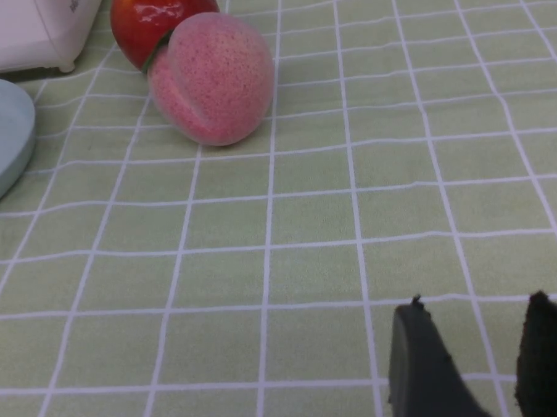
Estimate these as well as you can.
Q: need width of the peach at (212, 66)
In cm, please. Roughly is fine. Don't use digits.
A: seven centimetres
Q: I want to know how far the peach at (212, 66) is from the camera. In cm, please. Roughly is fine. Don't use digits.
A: thirty-two centimetres
